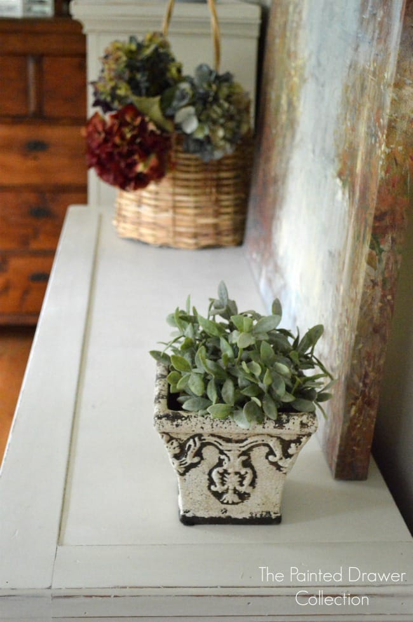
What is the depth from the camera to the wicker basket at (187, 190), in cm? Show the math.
Opposite edges: (116, 193), (248, 193)
Actual span across the line of sight ~ 18.4 cm
Span in the image = 248 - 116 = 132 px
Focal length ~ 1350 px
Depth = focal length * actual span / span in the image = 1350 * 18.4 / 132 = 188.2 cm
